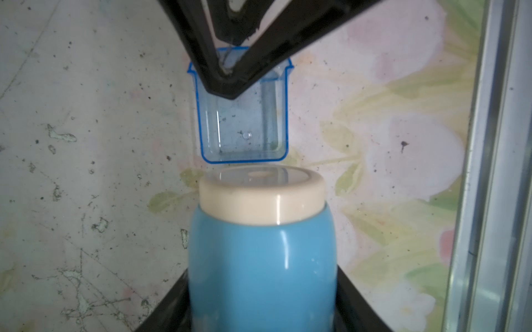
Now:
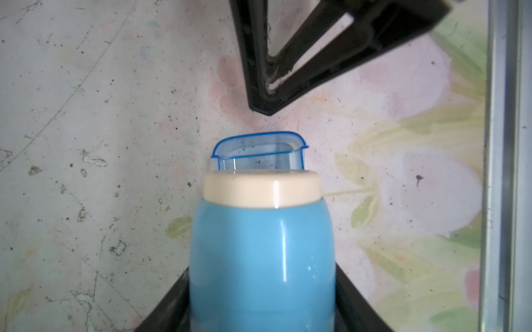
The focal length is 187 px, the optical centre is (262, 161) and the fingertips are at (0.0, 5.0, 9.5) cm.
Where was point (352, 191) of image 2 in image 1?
[336, 159]
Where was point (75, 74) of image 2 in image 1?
[24, 35]
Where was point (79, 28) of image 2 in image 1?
out of view
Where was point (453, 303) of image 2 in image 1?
[427, 260]
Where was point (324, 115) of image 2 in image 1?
[308, 79]
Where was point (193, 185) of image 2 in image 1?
[172, 158]
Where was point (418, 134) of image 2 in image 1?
[406, 98]
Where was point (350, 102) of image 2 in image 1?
[336, 65]
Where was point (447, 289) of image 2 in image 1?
[423, 249]
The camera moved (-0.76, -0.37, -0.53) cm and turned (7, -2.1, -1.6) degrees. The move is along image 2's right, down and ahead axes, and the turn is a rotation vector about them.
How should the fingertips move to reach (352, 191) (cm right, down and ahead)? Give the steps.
Same point in image 1: (336, 159)
Lens distortion: small
Without the rotation = (336, 159) rotated by (-7, 2.1, 1.6) degrees = (344, 184)
Disparity in x = 344 - 352 = -8 px, too small to triangulate
Depth by eye: about 13.6 cm
Right of the camera: about 6.5 cm
Down from the camera: about 2.0 cm
Offset = (right, down, depth) - fingertips = (6.5, 2.0, 13.6) - (0.0, 5.0, 9.5) = (6.5, -3.0, 4.1) cm
Between the fingers? no
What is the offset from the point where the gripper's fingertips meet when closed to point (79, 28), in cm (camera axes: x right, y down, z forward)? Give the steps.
Same point in image 1: out of view, so can't triangulate
Depth by eye: about 14.6 cm
Right of the camera: about -14.4 cm
Down from the camera: about -9.8 cm
Offset = (right, down, depth) - fingertips = (-14.4, -9.8, 14.6) - (0.0, 5.0, 9.5) = (-14.4, -14.8, 5.1) cm
Between the fingers? no
